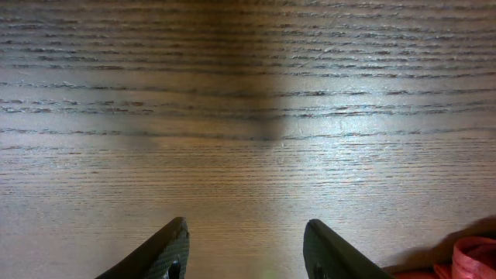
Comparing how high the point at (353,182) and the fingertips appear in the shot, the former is higher.
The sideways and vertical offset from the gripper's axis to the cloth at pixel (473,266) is 14.0 cm to the right and 6.4 cm down.
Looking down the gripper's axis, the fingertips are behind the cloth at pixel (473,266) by 3.6 cm.
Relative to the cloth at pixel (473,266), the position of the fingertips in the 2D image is higher.
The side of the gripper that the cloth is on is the right.
